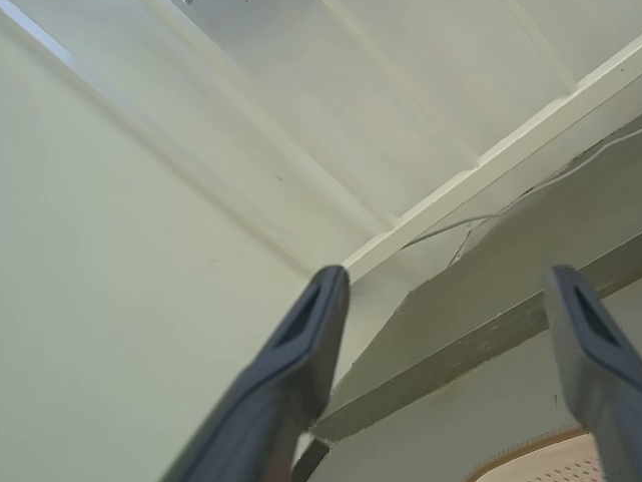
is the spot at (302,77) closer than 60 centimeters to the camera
No

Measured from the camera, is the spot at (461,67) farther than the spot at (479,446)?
Yes

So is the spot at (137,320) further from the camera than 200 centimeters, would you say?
No

